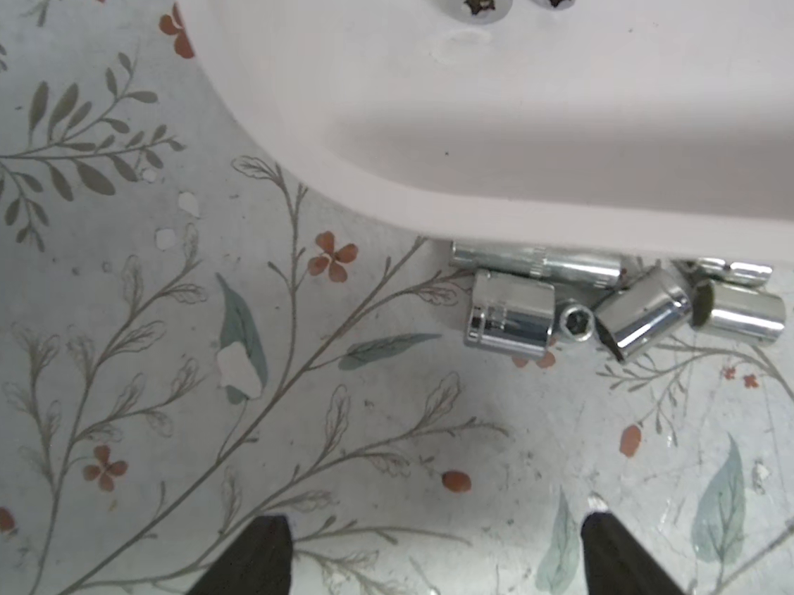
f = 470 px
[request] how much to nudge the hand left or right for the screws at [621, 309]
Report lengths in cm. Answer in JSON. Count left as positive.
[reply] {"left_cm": -4.8}
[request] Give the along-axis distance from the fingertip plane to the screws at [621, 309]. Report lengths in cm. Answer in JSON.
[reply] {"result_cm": 5.0}
